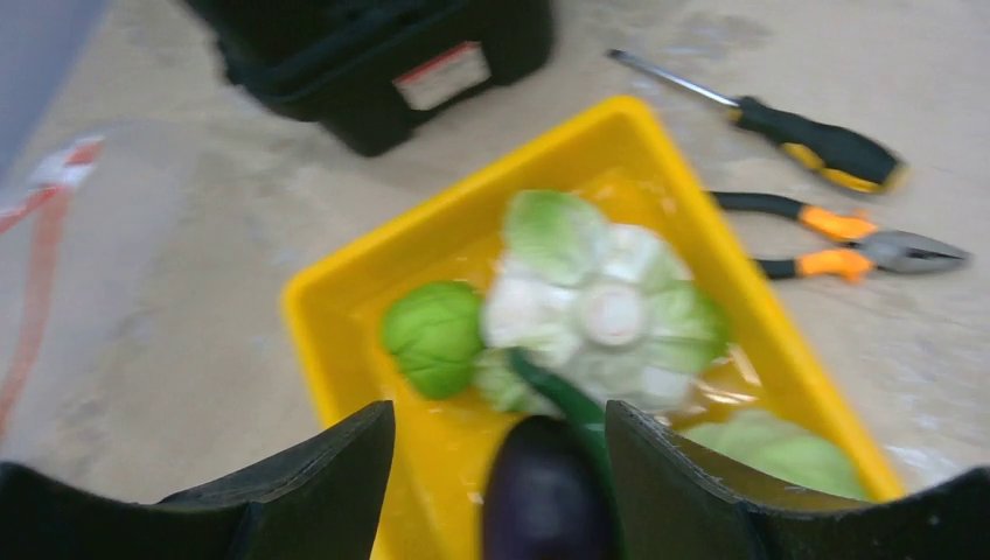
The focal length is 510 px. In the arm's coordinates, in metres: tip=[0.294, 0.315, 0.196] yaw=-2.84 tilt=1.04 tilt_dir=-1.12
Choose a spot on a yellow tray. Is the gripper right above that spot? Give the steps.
Yellow tray: pixel (606, 156)
Where the gripper would land: (555, 421)
Gap right in the picture ≈ 0.036 m
Gap up in the picture ≈ 0.163 m
Picture right, in the arm's axes = (cos(yaw), sin(yaw)) = (cos(-2.84), sin(-2.84)) = (-0.955, -0.297)
Picture up, in the arm's axes = (-sin(yaw), cos(yaw)) = (0.297, -0.955)
Move = gap right * picture right + gap up * picture up = 0.036 * (-0.955, -0.297) + 0.163 * (0.297, -0.955) = (0.014, -0.166) m
Goal = tip + move = (0.294, 0.315) + (0.014, -0.166) = (0.308, 0.149) m
Length of the move = sqrt(0.014^2 + (-0.166)^2) = 0.167 m
Lined up (within 0.02 m)? 0.167 >= 0.02, so no
